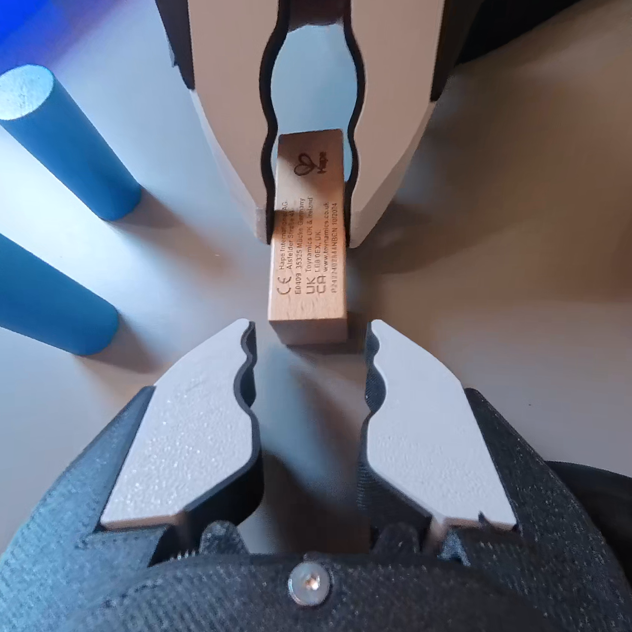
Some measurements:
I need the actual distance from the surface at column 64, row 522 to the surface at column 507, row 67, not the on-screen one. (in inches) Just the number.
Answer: 10.8
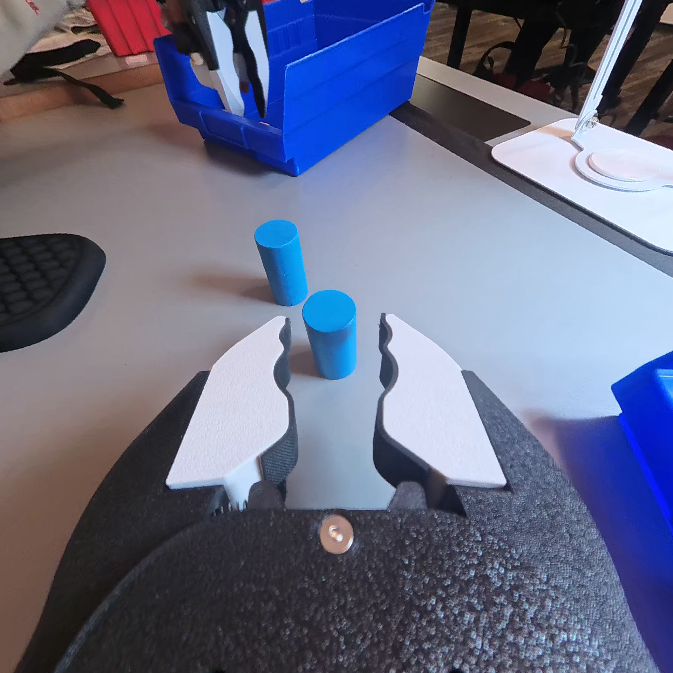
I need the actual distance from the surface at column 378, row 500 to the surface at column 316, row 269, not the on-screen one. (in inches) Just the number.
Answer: 7.3
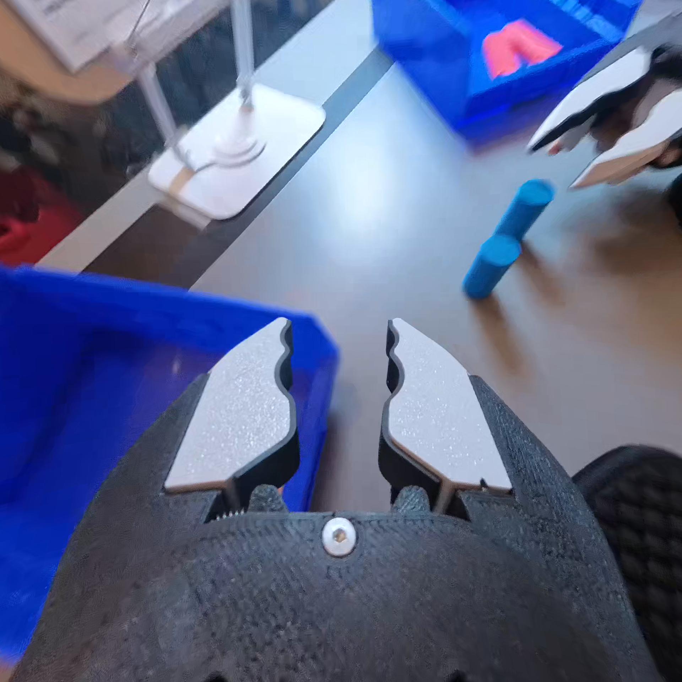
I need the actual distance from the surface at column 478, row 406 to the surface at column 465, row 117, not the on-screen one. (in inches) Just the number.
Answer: 16.3
